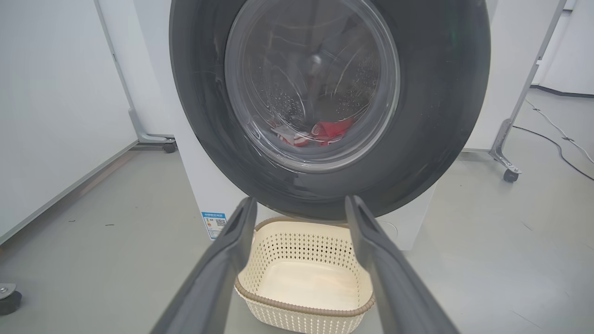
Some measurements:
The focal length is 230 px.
Q1. Which one is less deep in the scene, the spot at <308, 266> or the spot at <487, 228>?
A1. spot at <308, 266>

Q2. How far into the scene is the spot at <379, 169>, counting from the camera, in centimetres? Just the number.
A2. 41

Q3. is the spot at <203, 172> nearer to camera compared to the spot at <74, 81>
A3. yes

Q4. Which has the larger depth value, the spot at <56, 73> or the spot at <287, 281>?
A4. spot at <56, 73>

